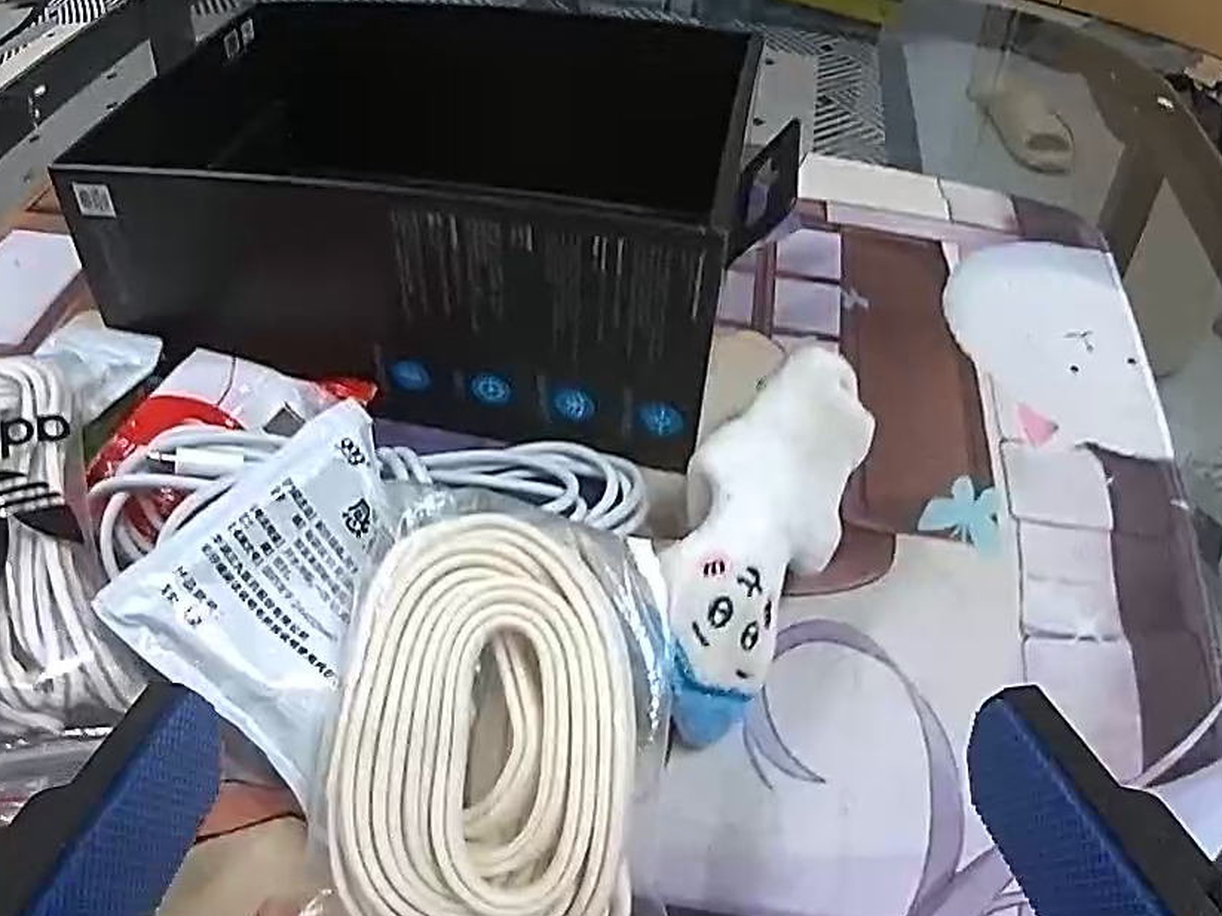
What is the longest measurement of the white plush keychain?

That's around 9.0 centimetres.

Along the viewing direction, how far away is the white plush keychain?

Maybe 18.4 centimetres.

